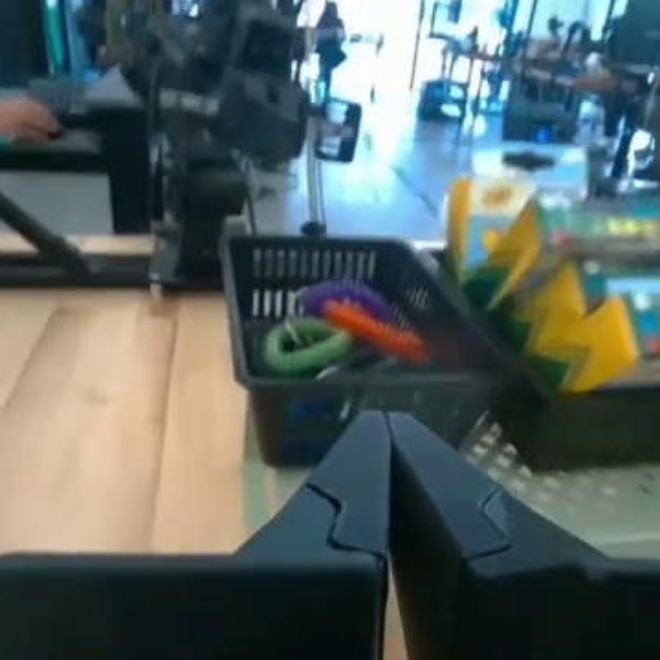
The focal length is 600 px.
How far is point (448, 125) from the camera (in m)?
5.139
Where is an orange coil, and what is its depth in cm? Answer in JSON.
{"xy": [400, 341], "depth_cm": 29.3}
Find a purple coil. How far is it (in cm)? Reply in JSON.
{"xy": [330, 292], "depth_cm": 33.1}
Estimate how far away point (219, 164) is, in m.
0.691
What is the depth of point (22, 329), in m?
0.623
